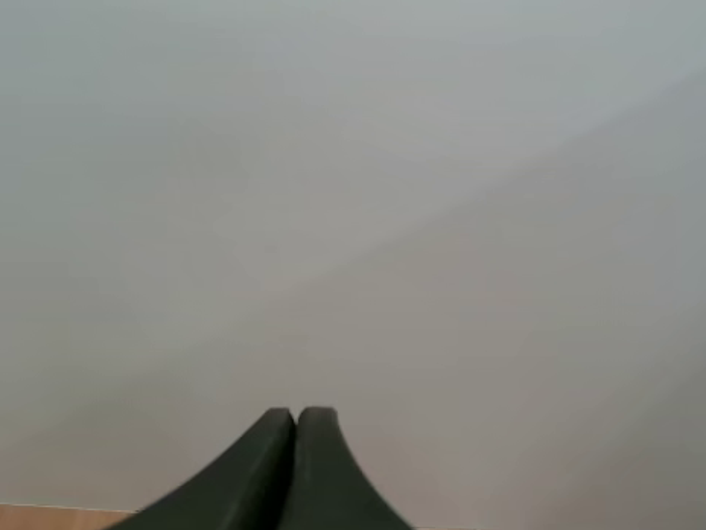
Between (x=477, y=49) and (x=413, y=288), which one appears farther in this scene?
(x=413, y=288)

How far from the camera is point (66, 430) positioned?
53.7cm

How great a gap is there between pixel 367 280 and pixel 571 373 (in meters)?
0.190

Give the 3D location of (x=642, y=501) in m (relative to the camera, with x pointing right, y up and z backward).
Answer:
(0.288, -0.236, -0.572)

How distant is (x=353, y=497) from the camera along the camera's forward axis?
0.078 metres

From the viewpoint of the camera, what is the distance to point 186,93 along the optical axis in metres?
0.355

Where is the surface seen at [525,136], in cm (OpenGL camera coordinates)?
(10.7, 7.9, -36.3)

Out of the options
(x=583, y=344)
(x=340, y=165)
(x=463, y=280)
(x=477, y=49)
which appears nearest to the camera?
(x=477, y=49)

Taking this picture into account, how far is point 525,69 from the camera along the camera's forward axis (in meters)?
0.340

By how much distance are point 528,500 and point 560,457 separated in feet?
0.228

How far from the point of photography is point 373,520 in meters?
0.071

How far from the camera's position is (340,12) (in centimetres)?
32.7

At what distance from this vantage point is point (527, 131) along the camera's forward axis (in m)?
0.361

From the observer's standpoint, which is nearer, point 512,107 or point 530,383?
point 512,107

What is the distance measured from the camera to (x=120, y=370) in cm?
49.0

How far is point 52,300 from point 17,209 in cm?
8.0

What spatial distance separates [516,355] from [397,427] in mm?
127

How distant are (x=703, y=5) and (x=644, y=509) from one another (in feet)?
1.576

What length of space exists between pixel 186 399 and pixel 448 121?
0.323 meters

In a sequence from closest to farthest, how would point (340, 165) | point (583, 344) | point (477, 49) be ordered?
point (477, 49), point (340, 165), point (583, 344)

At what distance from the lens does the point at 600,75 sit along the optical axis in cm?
34.0

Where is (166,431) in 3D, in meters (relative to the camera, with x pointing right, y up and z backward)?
(-0.168, -0.151, -0.533)
